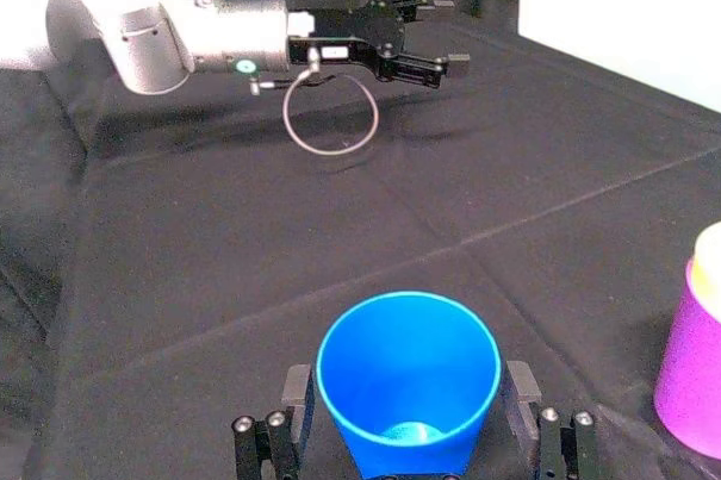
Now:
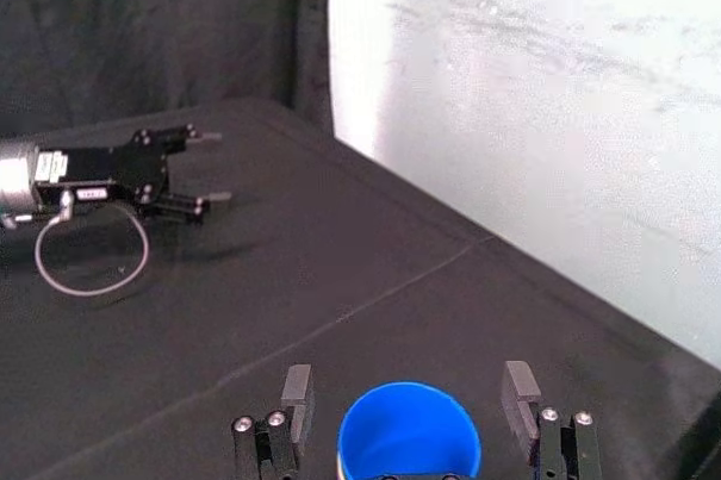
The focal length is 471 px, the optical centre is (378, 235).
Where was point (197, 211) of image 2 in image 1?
[437, 68]
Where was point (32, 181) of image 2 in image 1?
[286, 35]
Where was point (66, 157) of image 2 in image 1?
[312, 17]
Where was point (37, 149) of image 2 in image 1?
[288, 8]
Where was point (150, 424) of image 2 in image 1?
[400, 270]
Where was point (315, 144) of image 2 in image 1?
[514, 48]
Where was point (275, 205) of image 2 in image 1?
[487, 97]
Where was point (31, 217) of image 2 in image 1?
[274, 84]
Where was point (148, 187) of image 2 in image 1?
[388, 44]
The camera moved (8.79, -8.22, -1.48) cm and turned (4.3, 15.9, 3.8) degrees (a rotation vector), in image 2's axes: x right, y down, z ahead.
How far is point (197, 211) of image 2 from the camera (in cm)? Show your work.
In image 1: (437, 68)
Lens distortion: small
Corrected for the turn = (437, 68) rotated by (-4.3, -15.9, -3.8) degrees = (296, 107)
Parallax in y = 107 − 211 = -104 px
Pixels from centre = 107 − 235 = -128 px
Depth = (focal length × move down − pixels from centre × move ahead) ÷ parallax = (471 × (-8.22) − (-128) × (-1.48)) ÷ (-104) = (-3871.62 − 189.44) ÷ (-104) = -4061.06 ÷ (-104) = 39.0 cm
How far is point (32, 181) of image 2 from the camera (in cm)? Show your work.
In image 1: (286, 35)
Lens distortion: small
Corrected for the turn = (286, 35) rotated by (-4.3, -15.9, -3.8) degrees = (130, 69)
Parallax in y = 69 − 181 = -112 px
Pixels from centre = 69 − 235 = -166 px
Depth = (focal length × move down − pixels from centre × move ahead) ÷ parallax = (471 × (-8.22) − (-166) × (-1.48)) ÷ (-112) = (-3871.62 − 245.68) ÷ (-112) = -4117.3 ÷ (-112) = 36.8 cm
